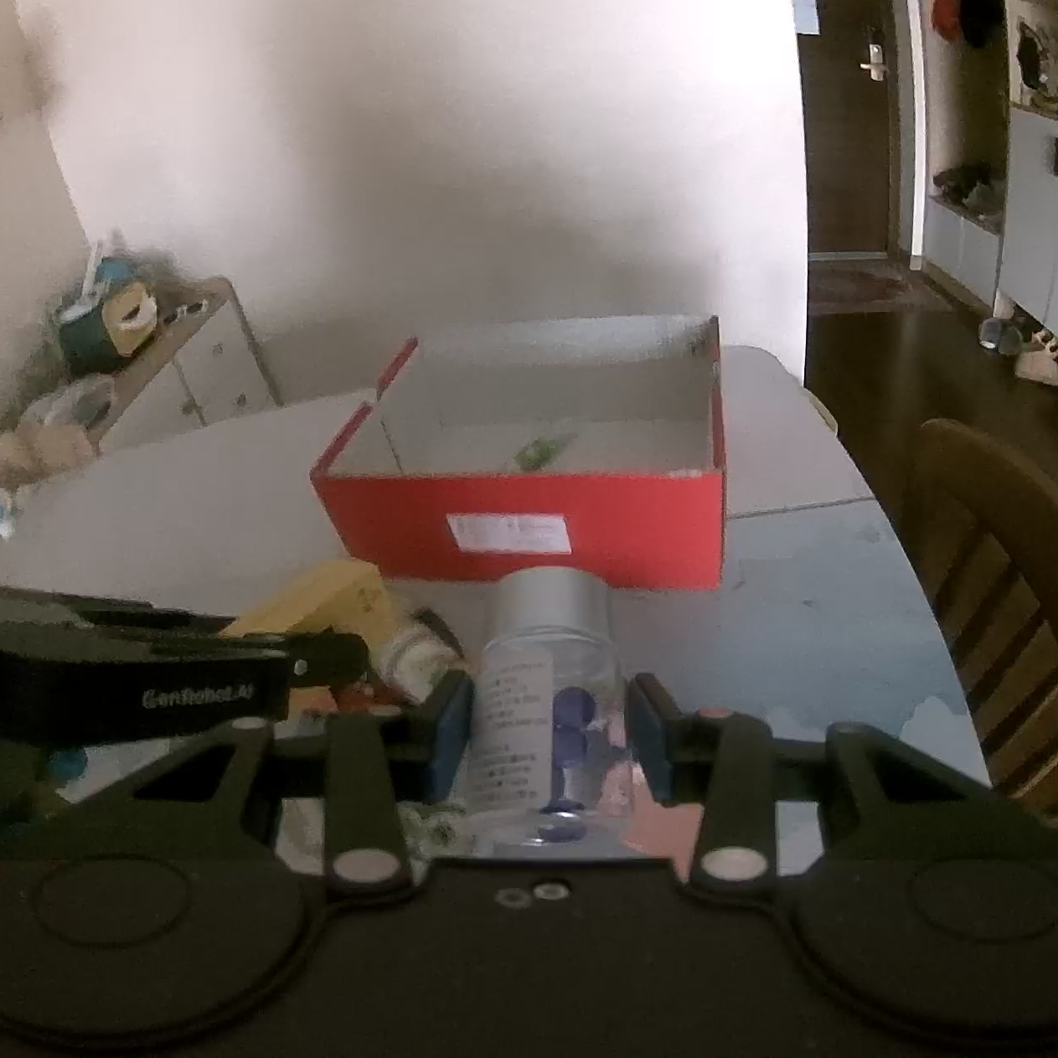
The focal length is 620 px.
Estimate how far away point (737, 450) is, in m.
0.503
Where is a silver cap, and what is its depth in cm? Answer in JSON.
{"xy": [550, 602], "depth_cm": 15.4}
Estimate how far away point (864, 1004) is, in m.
0.038
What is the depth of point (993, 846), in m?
0.055
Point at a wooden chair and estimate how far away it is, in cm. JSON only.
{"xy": [1053, 623], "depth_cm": 35.8}
